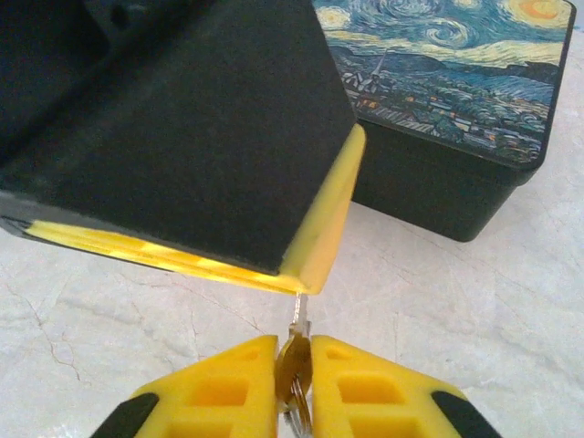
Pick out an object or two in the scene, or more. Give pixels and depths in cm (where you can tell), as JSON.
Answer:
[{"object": "bench", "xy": [494, 319], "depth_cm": 22.7}, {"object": "box", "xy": [456, 110], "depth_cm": 20.6}, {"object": "key", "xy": [295, 363]}, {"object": "small ring", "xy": [297, 408]}]

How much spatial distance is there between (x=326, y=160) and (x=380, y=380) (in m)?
0.045

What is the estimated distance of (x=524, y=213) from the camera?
10.46 inches

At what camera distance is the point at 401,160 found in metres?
0.219

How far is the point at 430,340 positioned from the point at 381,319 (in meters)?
0.031

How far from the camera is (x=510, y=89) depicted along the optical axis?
0.698 ft

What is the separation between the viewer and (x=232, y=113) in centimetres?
5.0

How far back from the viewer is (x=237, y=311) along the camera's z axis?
0.786ft

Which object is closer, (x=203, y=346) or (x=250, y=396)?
(x=250, y=396)

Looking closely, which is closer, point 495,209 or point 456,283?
point 495,209

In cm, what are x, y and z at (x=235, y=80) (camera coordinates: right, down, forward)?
(-0.7, -1.9, 5.0)

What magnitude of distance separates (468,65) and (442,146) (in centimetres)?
7.3

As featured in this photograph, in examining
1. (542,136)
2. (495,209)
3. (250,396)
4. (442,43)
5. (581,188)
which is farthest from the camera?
(581,188)

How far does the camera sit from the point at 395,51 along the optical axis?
0.238 m

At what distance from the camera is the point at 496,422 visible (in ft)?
0.651

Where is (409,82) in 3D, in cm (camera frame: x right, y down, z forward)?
(7.5, -8.5, 22.1)

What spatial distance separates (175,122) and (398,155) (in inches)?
7.60

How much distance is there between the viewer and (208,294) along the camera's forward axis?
247 millimetres
